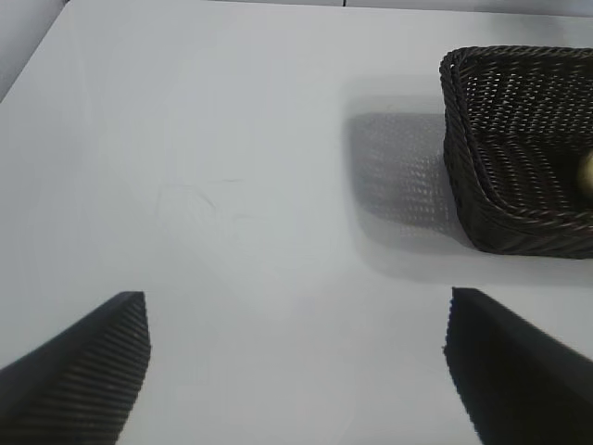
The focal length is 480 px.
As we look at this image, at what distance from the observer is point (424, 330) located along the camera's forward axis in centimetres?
37.3

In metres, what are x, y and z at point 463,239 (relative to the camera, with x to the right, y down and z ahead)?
(0.145, 0.026, 0.430)

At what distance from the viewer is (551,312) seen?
38.6 centimetres

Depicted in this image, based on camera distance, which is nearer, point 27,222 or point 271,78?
point 27,222

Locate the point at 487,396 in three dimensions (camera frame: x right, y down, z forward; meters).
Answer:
(0.041, 0.041, 0.107)

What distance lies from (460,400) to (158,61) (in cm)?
47.8

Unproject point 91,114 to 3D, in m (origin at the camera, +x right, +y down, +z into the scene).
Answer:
(-0.223, -0.102, 0.509)

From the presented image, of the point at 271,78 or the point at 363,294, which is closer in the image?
the point at 363,294

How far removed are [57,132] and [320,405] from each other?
0.373 metres

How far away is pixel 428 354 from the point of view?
0.361m

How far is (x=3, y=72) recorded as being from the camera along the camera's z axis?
1.837 feet

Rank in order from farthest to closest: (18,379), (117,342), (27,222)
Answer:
1. (27,222)
2. (117,342)
3. (18,379)

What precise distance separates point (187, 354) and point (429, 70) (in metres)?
0.433

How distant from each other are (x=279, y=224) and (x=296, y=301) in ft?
0.257

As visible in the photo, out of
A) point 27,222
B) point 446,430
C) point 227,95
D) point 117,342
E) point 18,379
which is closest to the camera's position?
point 18,379

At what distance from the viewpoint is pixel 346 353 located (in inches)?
14.10

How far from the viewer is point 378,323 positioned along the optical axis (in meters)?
0.375

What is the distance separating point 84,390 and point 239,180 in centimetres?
38.5

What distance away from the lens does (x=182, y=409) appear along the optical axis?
328 millimetres

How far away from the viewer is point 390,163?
487mm

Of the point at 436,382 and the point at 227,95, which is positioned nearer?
the point at 436,382

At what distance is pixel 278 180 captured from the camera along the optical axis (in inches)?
18.31

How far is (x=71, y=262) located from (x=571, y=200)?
1.456 feet
